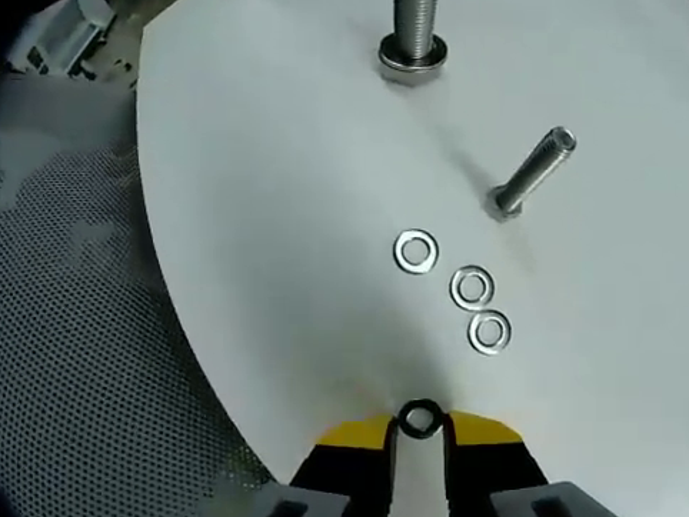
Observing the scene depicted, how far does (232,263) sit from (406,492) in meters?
0.136

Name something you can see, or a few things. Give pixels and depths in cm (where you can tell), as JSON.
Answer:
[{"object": "thicker bolt", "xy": [412, 16]}, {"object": "white table", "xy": [289, 156], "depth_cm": 14.6}, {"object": "dark washer", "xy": [419, 417], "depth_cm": 11.2}, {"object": "slim threaded stud", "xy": [531, 170], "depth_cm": 8.4}]

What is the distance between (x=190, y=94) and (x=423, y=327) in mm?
217

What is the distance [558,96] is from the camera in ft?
0.412

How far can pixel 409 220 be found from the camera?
0.128 meters

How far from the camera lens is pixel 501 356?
0.110m

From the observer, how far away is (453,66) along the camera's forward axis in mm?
140

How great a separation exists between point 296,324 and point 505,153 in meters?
0.127

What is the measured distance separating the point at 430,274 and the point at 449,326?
0.023 metres

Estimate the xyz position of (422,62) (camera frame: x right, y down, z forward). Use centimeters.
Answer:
(3.3, -10.0, 12.6)

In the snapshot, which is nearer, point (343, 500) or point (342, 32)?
point (343, 500)

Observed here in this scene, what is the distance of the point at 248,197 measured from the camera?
0.146 m

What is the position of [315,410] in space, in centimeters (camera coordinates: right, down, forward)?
(-1.5, 6.6, 12.2)

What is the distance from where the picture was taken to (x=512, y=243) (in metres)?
0.118

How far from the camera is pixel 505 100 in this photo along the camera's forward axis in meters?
0.131

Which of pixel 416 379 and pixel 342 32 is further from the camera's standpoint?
pixel 342 32

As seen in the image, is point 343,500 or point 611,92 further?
point 611,92

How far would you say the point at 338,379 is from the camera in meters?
0.122
